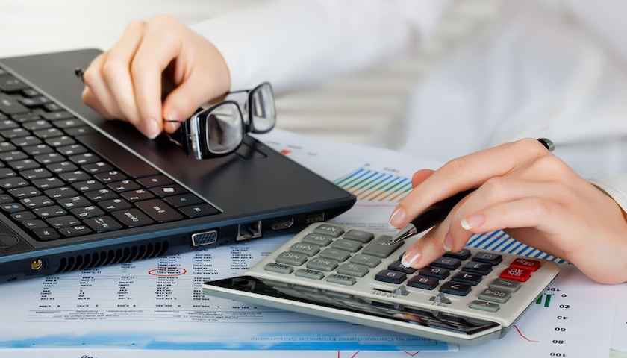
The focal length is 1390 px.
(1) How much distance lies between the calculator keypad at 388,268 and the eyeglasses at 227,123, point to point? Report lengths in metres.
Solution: The distance is about 0.211 metres.
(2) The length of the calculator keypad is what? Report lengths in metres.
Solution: My estimate is 0.141 metres.
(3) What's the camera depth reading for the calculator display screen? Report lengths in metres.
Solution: 0.734 metres from the camera.
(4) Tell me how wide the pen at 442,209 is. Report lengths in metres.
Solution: Best guess: 0.010 metres.
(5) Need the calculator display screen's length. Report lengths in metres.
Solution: I'd guess 0.155 metres.
